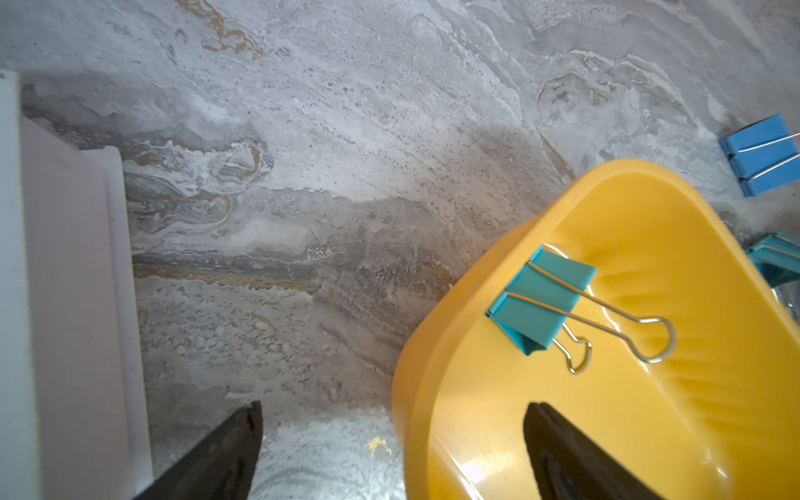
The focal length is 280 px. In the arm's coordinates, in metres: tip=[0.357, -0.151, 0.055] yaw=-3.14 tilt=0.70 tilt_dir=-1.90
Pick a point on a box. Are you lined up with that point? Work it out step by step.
Box: pixel (500, 408)
Where the gripper would land if lowered straight down: (395, 410)
Error right in the picture ≈ 0.067 m
Error up in the picture ≈ -0.017 m
Picture right, in the arm's axes = (cos(yaw), sin(yaw)) = (cos(-3.14), sin(-3.14)) = (-1.000, -0.002)
Picture up, in the arm's axes = (-sin(yaw), cos(yaw)) = (0.002, -1.000)
Move = error right × picture right + error up × picture up = 0.067 × (-1.000, -0.002) + (-0.017) × (0.002, -1.000) = (-0.067, 0.017) m
Goal = tip + move = (0.357, -0.151) + (-0.067, 0.017) = (0.290, -0.134) m
Distance to move = √((-0.067)² + 0.017²) = 0.069 m
Lined up (within 0.02 m)? 0.069 ≥ 0.02, so no
